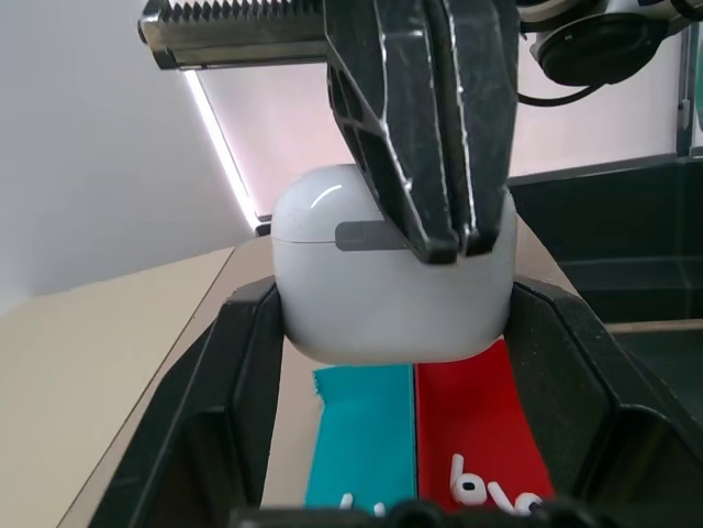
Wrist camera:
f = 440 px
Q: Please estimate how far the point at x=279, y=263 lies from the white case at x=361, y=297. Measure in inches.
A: 0.7
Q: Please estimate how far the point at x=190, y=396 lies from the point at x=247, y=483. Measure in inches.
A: 0.7
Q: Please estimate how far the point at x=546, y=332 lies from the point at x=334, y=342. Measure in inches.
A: 1.6
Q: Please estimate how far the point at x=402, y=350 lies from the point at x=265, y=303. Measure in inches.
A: 1.2
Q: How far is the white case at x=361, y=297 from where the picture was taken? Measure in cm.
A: 9.0
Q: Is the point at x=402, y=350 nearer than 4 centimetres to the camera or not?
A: no
